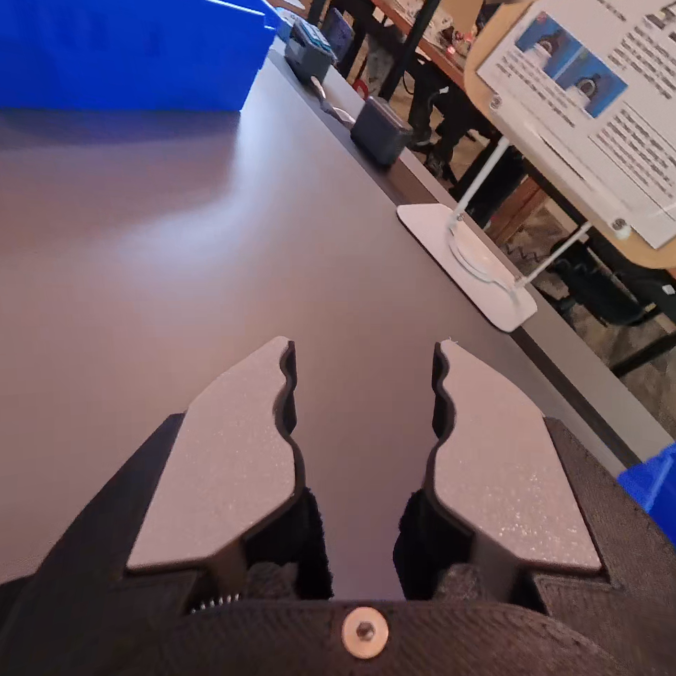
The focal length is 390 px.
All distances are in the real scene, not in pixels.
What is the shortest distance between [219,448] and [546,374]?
483 mm

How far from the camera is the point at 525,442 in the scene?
0.265 ft

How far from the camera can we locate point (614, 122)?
1.294 ft

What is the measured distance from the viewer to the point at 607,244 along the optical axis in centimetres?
149.4

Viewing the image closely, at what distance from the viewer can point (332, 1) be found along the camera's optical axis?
2.24 m

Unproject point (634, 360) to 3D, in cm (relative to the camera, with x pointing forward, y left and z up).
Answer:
(171.1, -139.9, -11.2)

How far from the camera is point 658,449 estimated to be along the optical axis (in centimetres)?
49.3

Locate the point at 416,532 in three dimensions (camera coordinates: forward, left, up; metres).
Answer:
(0.244, -0.053, -0.131)

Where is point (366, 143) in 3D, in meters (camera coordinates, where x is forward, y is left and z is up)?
(0.599, -0.047, 0.284)

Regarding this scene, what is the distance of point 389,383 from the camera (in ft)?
1.06

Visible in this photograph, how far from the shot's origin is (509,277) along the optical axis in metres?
0.58

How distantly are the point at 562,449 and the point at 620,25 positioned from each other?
1.663 ft

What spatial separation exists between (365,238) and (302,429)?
269 mm

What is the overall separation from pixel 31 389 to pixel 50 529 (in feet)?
0.23

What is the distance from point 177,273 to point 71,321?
78 millimetres

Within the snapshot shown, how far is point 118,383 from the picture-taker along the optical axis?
0.22 m

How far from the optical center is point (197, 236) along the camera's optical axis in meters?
0.32

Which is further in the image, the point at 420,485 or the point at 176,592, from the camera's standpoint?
the point at 420,485

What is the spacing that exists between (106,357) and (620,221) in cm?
47.5
